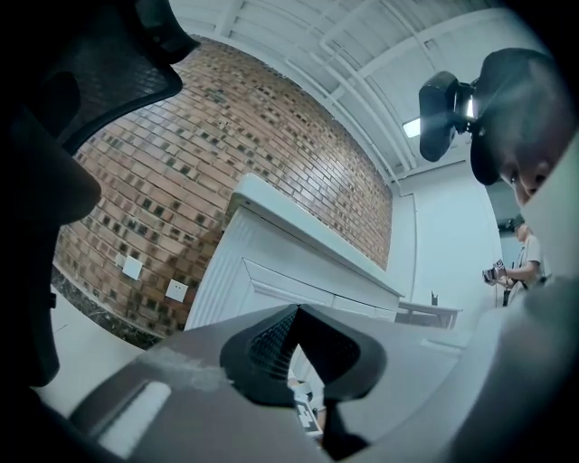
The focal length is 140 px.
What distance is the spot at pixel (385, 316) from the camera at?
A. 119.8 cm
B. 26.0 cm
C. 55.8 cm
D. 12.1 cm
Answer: C. 55.8 cm
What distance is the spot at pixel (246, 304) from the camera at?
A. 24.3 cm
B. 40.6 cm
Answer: A. 24.3 cm
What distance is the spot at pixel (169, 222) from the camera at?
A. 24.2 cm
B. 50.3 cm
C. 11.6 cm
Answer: B. 50.3 cm
